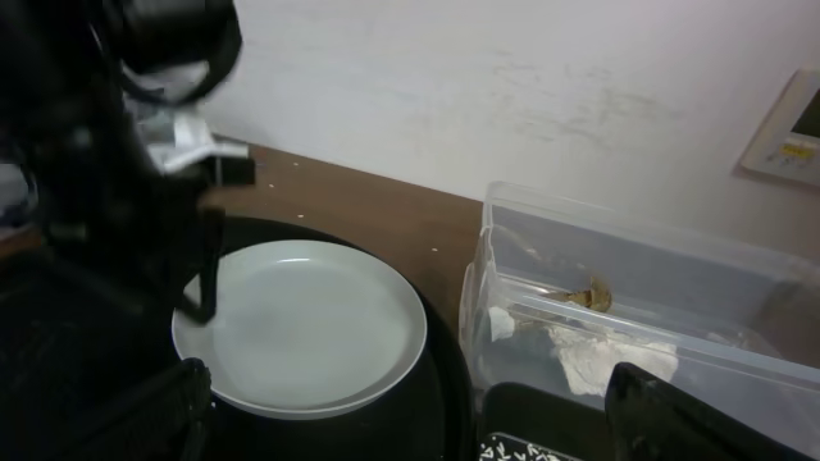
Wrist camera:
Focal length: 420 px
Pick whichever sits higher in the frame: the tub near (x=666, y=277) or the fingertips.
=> The tub near (x=666, y=277).
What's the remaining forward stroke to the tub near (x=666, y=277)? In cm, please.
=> 30.5 centimetres.
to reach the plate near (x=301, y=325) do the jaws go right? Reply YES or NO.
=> NO.
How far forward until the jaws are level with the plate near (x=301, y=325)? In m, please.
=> 0.198 metres.
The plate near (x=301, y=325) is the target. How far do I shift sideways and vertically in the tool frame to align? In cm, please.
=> Left by 8.5 centimetres; down by 13.7 centimetres.
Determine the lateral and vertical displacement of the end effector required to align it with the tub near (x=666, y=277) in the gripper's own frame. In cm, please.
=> Right by 27.2 centimetres; down by 15.5 centimetres.
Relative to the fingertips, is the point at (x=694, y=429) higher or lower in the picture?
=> Lower.
